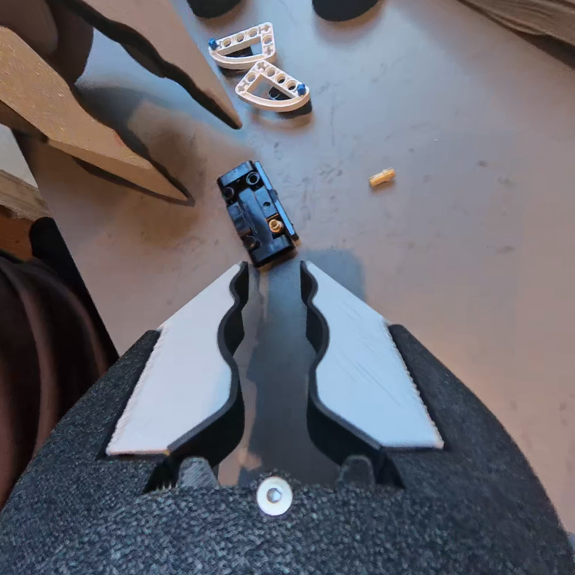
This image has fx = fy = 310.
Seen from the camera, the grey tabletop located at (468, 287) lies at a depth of 14.2 cm.
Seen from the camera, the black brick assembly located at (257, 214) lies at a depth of 16.5 cm.
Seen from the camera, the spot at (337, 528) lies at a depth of 4.7 cm.
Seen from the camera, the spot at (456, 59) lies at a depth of 16.4 cm.
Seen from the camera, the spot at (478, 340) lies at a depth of 13.6 cm.
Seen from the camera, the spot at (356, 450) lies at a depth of 6.6 cm.
